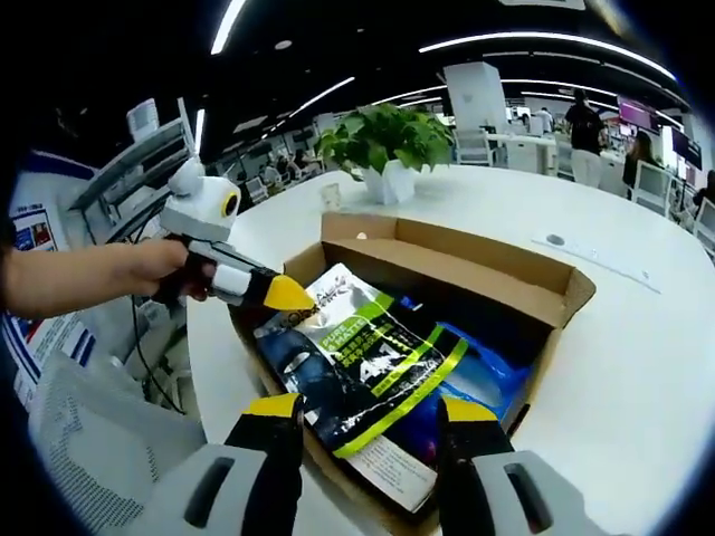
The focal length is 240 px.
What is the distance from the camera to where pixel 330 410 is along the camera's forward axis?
14.0cm

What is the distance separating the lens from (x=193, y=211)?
0.161m

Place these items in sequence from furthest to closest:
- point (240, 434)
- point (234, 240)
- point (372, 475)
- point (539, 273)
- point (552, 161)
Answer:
point (552, 161) → point (234, 240) → point (539, 273) → point (372, 475) → point (240, 434)

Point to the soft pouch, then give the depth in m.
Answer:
(358, 357), 0.169 m

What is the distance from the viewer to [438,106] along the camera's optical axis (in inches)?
166.02

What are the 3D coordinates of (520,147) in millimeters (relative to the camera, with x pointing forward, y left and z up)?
(2034, -1832, 1676)

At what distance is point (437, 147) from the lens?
0.512 meters

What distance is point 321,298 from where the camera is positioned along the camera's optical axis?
222 millimetres

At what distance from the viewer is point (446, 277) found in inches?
7.75

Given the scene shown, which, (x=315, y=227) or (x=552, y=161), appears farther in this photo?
(x=552, y=161)

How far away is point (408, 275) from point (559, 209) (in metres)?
0.524

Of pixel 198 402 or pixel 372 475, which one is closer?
pixel 372 475

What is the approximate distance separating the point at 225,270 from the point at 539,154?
3285 mm

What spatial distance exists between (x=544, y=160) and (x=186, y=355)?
4393mm

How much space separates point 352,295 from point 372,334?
4.9 centimetres

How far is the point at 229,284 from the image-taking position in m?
0.175

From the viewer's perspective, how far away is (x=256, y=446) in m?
0.059

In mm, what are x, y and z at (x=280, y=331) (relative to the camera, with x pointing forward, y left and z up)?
(202, 79, -40)
